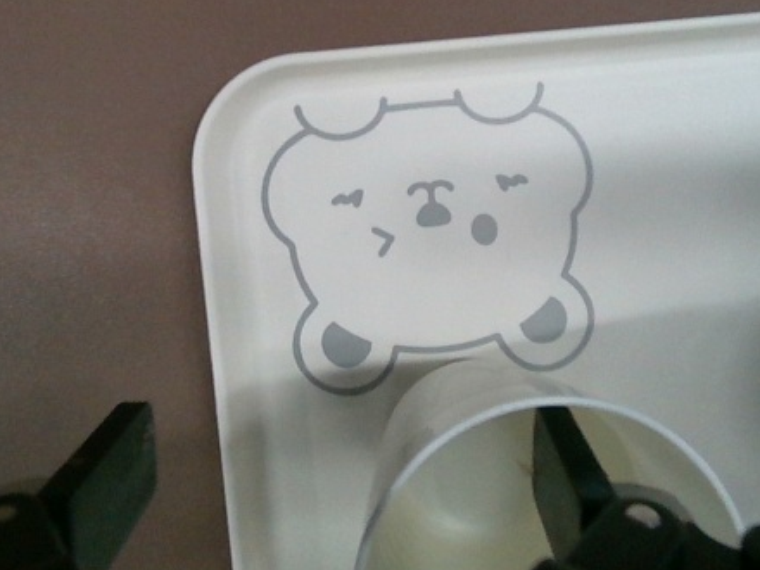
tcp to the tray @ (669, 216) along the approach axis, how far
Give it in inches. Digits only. 2.0
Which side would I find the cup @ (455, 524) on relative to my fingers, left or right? right
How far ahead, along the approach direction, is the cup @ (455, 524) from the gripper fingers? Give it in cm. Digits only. 3.4
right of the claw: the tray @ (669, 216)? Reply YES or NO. YES
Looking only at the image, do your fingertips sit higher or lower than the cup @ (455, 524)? higher
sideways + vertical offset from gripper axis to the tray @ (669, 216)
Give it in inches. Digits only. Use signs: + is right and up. 3.9, 2.0
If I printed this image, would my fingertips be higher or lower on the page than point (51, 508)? higher
